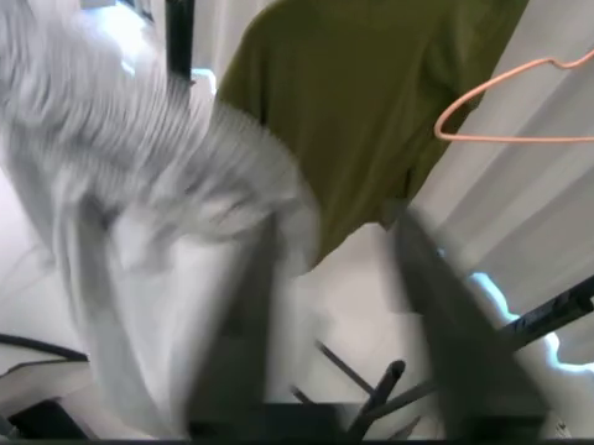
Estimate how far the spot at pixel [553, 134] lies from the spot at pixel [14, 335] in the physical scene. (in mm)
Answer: They're about 1406mm apart.
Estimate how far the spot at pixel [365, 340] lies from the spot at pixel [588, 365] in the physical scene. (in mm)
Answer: They're about 765mm apart.
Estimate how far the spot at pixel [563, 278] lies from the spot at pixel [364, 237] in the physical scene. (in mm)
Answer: They're about 619mm apart.
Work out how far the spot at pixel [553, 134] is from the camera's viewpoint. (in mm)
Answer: 973mm from the camera.
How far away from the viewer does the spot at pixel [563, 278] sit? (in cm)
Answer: The camera is 117.8cm from the spot at pixel [563, 278].
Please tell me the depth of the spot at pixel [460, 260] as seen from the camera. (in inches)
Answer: The depth is 53.2in.
